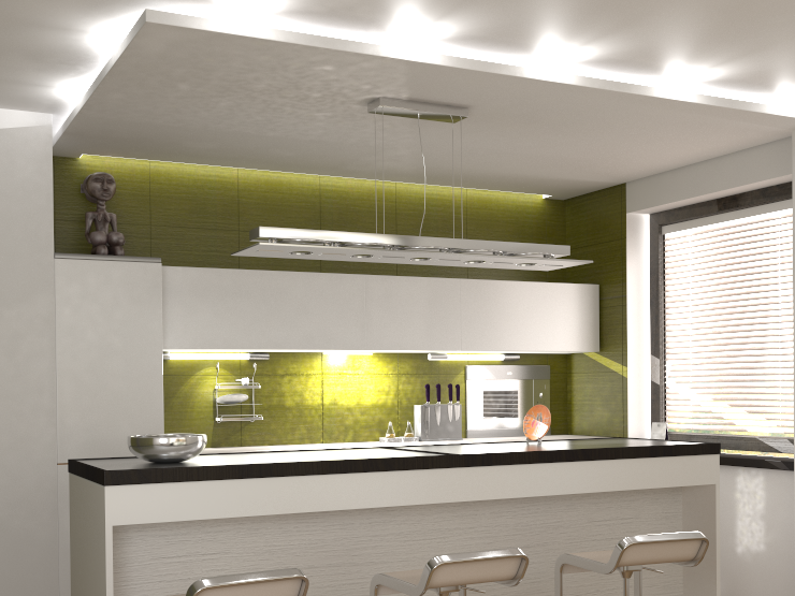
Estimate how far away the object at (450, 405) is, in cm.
587.9
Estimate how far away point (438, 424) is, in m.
5.840
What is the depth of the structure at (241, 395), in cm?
541.9
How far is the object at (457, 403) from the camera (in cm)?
589.9
